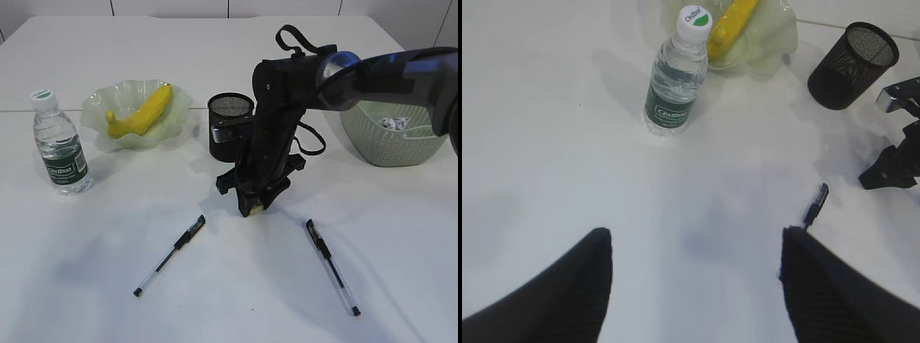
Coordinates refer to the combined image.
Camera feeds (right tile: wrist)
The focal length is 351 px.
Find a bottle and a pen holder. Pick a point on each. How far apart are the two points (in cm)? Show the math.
Bottle: at (675, 74), depth ≈ 36.3 cm
Pen holder: at (852, 64), depth ≈ 48.0 cm
Gap in the image plane ≈ 23.9 cm
Depth gap = 48.0 − 36.3 = 11.7 cm
Total distance = √(gap in the image plane² + depth gap²) = √(23.9² + 11.7²) = 26.6 cm
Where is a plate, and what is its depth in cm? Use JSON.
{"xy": [769, 43], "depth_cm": 55.3}
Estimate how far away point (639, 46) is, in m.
0.515
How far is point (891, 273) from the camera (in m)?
0.451
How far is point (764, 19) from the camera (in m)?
0.568
